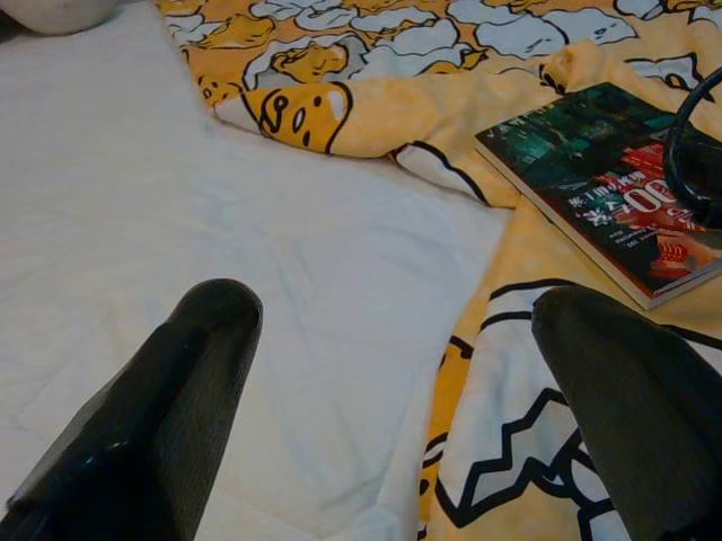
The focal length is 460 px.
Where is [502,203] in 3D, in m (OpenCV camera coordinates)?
(0.109, -0.056, 0.363)

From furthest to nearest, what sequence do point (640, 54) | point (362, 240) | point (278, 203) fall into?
point (640, 54), point (278, 203), point (362, 240)

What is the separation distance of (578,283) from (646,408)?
0.24m

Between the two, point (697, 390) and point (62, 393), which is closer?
point (697, 390)

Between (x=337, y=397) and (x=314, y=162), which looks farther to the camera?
(x=314, y=162)

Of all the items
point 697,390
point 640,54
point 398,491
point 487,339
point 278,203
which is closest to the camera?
point 697,390

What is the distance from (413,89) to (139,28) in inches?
25.52

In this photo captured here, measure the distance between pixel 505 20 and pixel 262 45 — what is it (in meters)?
0.35

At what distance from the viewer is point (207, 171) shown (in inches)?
18.33

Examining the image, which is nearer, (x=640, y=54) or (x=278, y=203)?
(x=278, y=203)

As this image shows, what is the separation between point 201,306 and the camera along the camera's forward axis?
8.5cm

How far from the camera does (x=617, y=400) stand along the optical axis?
7.5 centimetres

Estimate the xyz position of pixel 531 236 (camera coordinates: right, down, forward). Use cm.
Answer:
(11.8, -2.7, 32.2)

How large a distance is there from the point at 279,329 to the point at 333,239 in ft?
0.31

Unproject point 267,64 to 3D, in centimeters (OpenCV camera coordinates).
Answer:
(-13.1, -28.4, 61.2)

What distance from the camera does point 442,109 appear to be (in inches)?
16.40

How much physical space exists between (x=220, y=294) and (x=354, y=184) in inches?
13.39

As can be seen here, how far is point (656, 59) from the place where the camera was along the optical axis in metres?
0.49

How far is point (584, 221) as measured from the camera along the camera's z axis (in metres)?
0.31

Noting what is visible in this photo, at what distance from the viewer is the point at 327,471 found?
0.25 m

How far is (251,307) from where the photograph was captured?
96mm

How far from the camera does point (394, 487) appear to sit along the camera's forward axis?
9.58 inches

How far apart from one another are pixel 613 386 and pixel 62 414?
321 millimetres
